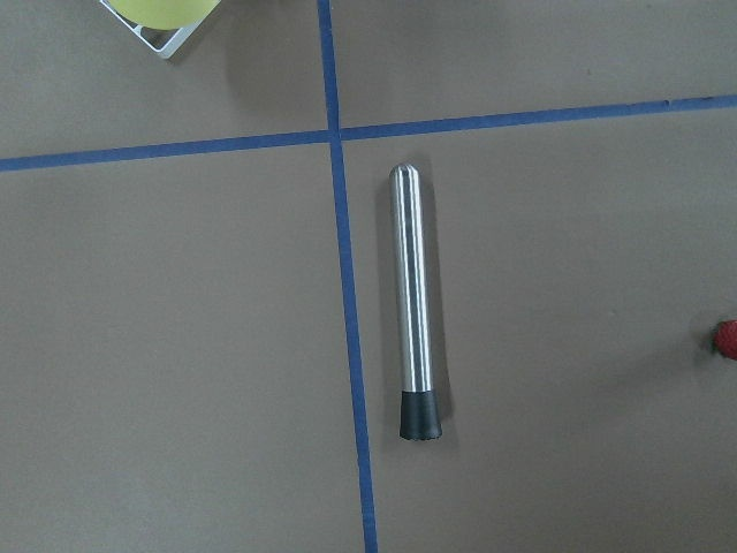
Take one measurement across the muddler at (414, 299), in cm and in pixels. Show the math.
Actual span ~ 20.6 cm
Endpoints: (409, 163), (421, 439)
Apparent span = sqrt((421 - 409)**2 + (439 - 163)**2) = 276 px
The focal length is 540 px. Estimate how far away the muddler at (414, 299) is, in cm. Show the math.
Depth = focal length * actual span / apparent span = 540 * 20.6 / 276 = 40.3 cm
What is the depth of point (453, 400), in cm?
42.1
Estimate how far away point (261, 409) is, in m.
0.420
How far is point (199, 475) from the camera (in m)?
0.419
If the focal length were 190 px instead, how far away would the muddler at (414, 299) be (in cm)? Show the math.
Depth = focal length * actual span / apparent span = 190 * 20.6 / 276 = 14.2 cm
